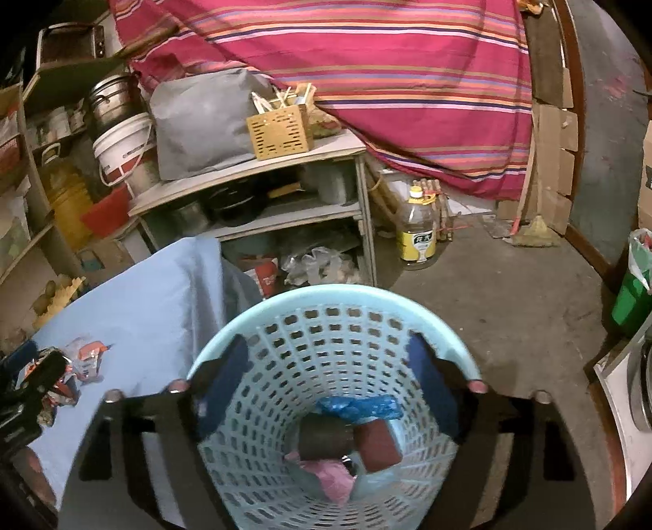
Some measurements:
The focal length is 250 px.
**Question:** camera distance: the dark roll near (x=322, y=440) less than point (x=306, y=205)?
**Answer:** Yes.

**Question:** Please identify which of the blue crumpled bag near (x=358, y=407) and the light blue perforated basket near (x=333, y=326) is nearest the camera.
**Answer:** The light blue perforated basket is in front.

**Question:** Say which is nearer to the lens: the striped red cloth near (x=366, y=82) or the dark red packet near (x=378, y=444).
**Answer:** The dark red packet, it seems.

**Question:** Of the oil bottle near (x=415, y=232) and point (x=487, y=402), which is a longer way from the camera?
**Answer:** The oil bottle near (x=415, y=232), by depth.

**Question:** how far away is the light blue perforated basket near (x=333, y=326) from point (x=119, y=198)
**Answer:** It's about 0.873 meters.

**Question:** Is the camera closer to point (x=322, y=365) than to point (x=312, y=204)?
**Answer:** Yes.

